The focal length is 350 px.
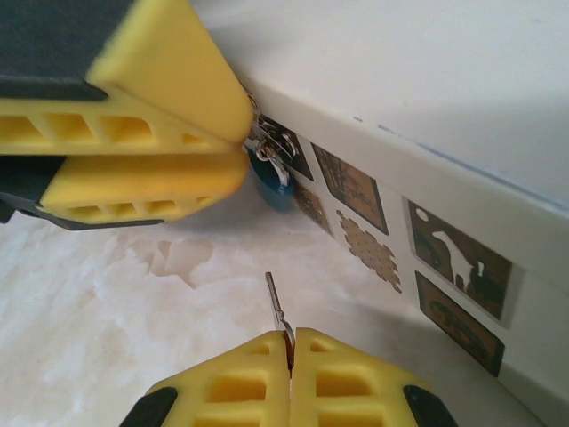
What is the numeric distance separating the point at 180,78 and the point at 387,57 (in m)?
0.046

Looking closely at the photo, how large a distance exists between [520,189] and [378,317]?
8.8cm

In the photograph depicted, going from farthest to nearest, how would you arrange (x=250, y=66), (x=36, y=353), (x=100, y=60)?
(x=36, y=353)
(x=250, y=66)
(x=100, y=60)

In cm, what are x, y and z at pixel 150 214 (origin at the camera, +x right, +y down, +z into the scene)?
(-4.7, -0.1, 12.2)

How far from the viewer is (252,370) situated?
0.070 m

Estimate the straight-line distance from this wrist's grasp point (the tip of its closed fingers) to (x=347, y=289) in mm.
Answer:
51

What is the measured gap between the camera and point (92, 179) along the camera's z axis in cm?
10.9

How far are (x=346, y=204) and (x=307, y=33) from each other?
5.0 centimetres

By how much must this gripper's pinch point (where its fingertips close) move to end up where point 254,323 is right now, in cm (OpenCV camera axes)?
(-1.3, 0.8, 4.9)

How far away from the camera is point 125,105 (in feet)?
0.232

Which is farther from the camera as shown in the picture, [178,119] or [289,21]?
[289,21]

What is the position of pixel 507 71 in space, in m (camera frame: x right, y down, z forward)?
(0.039, -0.026, 0.061)

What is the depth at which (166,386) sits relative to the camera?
6.4 centimetres

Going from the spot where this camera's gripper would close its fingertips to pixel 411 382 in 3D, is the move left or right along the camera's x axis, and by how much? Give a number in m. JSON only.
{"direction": "right", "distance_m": 0.023}

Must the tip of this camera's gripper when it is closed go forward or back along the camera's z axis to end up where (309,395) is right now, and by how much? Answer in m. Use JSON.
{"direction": "back", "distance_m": 0.032}

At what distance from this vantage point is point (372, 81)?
7.3 centimetres

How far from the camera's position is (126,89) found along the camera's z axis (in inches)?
2.65

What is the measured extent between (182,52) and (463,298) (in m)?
0.088

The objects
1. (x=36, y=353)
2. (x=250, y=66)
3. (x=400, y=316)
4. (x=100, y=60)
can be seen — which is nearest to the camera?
(x=100, y=60)

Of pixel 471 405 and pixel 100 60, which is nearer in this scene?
pixel 100 60

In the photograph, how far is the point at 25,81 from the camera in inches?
2.43

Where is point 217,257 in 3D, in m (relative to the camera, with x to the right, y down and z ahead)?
(-0.033, 0.020, 0.173)

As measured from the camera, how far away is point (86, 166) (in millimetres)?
111

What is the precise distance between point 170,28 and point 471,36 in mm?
63

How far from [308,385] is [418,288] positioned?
55 millimetres

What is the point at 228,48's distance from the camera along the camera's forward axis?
0.111 metres

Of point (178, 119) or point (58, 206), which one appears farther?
point (58, 206)
